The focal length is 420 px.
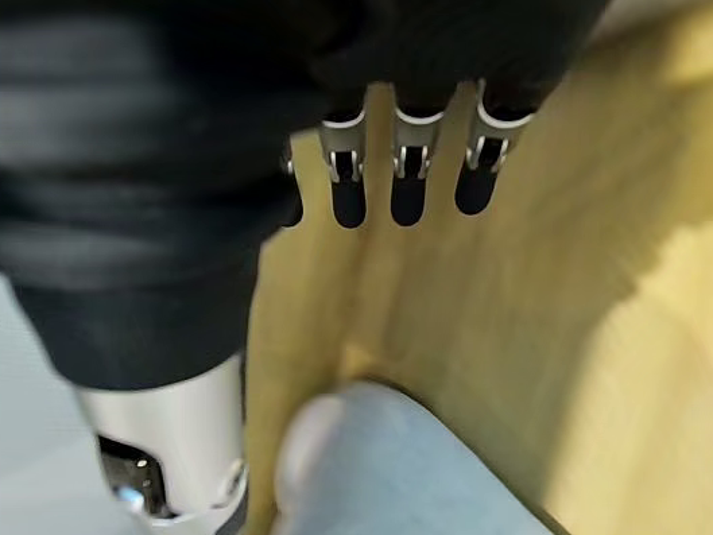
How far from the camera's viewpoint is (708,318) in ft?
0.44

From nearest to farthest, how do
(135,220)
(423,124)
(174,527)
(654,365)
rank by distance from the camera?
(135,220) < (174,527) < (423,124) < (654,365)

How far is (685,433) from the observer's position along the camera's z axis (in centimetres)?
14.7

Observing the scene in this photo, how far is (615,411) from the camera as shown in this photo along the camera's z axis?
0.16 meters

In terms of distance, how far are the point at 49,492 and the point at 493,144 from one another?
22.5cm

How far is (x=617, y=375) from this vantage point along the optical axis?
16.2 centimetres

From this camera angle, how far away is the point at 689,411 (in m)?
0.14

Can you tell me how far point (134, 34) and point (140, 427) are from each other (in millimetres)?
49

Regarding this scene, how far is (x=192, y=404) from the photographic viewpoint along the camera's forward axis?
0.06 m

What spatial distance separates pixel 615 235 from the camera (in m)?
0.17

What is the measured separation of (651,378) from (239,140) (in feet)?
0.55

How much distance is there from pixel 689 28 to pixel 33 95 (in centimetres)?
19.7

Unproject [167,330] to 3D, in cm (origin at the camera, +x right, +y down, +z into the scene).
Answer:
(-2.4, 0.8, 5.3)

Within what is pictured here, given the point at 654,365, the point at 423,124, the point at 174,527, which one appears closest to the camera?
the point at 174,527

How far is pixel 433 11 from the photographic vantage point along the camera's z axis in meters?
0.05

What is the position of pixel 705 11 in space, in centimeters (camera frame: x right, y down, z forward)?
(11.5, -8.4, 15.5)

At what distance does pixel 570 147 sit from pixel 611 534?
0.15m

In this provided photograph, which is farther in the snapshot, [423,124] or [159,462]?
[423,124]

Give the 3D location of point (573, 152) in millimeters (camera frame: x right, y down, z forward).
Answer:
(82, -43, 173)

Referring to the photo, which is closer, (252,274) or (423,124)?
(252,274)

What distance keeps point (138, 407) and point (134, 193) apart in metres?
0.03

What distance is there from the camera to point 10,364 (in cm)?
15.8
